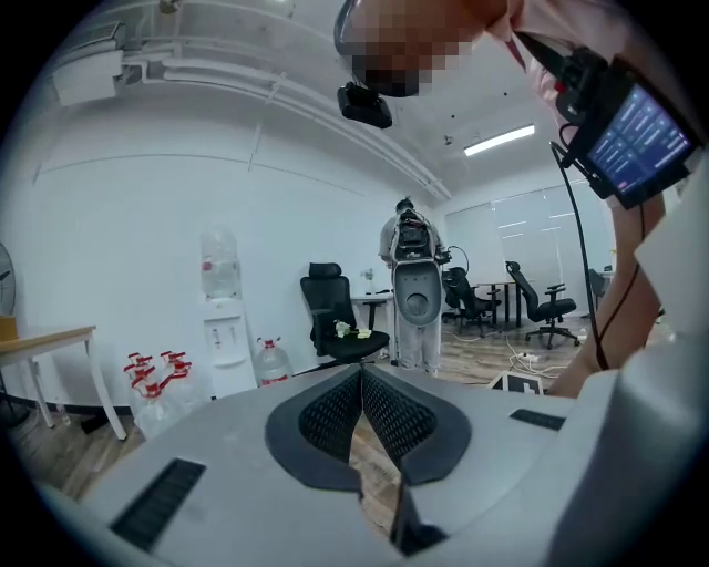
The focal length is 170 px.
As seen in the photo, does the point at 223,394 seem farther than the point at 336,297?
No

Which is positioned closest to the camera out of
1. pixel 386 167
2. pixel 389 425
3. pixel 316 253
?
pixel 389 425

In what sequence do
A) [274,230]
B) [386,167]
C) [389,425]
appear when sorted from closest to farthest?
1. [389,425]
2. [274,230]
3. [386,167]

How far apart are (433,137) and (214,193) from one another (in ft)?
11.383

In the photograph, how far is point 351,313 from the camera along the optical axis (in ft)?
5.254

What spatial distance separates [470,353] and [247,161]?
9.801 ft

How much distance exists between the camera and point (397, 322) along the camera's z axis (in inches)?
50.49

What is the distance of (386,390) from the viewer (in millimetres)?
82

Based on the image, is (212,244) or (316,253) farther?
(316,253)

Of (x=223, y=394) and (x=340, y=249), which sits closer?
(x=223, y=394)

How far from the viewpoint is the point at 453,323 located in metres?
2.794

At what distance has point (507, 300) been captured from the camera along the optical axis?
231.1 cm

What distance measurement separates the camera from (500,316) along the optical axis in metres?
2.543

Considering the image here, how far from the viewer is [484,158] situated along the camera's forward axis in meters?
2.546

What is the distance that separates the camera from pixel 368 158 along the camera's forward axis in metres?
2.337

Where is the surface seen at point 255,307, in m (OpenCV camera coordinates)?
(-0.823, 0.199, 1.217)

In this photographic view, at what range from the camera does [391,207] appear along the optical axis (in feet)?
8.410

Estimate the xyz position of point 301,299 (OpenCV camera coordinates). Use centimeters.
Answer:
(-51.4, 15.6, 149.2)

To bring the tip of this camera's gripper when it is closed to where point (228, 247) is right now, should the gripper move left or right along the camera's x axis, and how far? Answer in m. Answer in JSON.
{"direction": "left", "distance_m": 0.881}

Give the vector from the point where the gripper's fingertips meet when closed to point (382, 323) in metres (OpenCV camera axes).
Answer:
(0.238, 0.355, 1.500)

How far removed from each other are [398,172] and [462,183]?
5.143ft

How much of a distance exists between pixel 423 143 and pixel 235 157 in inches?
120.42

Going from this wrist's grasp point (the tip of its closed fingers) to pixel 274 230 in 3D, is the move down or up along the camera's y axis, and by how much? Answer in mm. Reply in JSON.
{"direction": "up", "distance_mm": 516}

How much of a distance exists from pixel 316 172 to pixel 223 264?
1447mm

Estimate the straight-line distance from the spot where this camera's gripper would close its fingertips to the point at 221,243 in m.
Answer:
1.262

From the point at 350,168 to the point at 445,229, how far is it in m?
2.618

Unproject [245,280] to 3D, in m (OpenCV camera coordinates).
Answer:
(-0.891, -0.015, 1.183)
